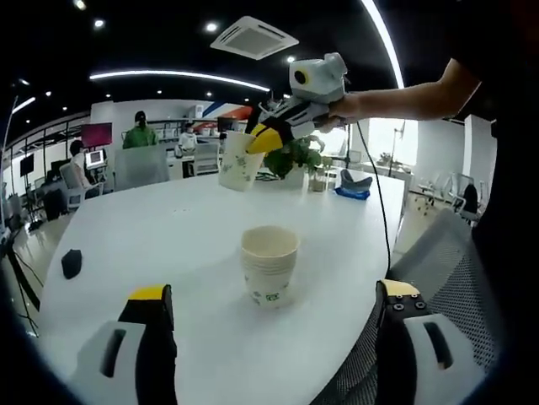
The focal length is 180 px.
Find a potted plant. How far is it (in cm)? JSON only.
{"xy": [294, 156], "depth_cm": 82.7}
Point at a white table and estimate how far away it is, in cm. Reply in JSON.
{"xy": [152, 228], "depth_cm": 42.7}
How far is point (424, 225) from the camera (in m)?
2.273
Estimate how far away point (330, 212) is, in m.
0.614
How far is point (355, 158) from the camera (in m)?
4.352
